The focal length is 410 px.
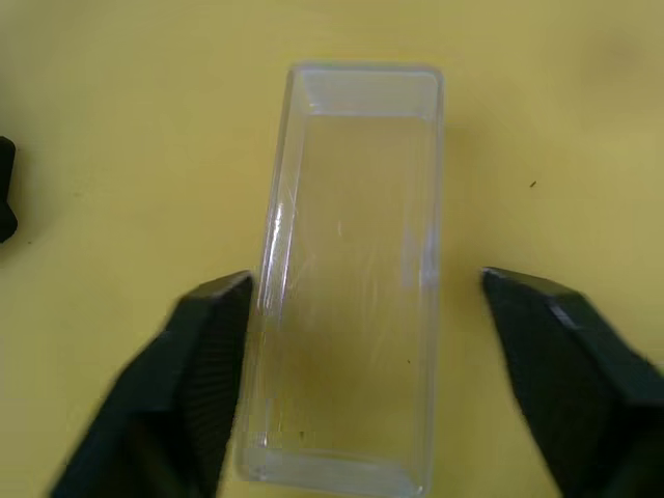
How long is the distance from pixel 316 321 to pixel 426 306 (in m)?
0.027

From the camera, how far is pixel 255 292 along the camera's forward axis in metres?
0.109

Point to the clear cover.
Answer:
(353, 271)

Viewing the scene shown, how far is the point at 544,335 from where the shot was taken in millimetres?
73

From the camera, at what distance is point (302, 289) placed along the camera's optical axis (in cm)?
10.5

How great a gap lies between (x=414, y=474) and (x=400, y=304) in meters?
0.037

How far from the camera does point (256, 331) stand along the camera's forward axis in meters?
0.107

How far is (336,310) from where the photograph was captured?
100mm

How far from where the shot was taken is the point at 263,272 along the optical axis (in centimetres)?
10.8

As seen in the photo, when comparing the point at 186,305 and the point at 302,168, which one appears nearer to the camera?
the point at 186,305

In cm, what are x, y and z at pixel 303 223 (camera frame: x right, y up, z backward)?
(-0.7, 0.6, -10.7)

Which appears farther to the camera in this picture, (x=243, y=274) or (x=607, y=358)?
(x=243, y=274)

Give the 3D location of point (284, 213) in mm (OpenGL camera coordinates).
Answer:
(-12, 9, -108)

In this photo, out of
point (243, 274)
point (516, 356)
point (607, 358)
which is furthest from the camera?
point (243, 274)

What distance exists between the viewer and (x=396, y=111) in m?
0.113

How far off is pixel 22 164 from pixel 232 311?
0.091 meters

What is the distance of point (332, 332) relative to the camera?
9.9 cm

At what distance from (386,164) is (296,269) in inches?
1.48
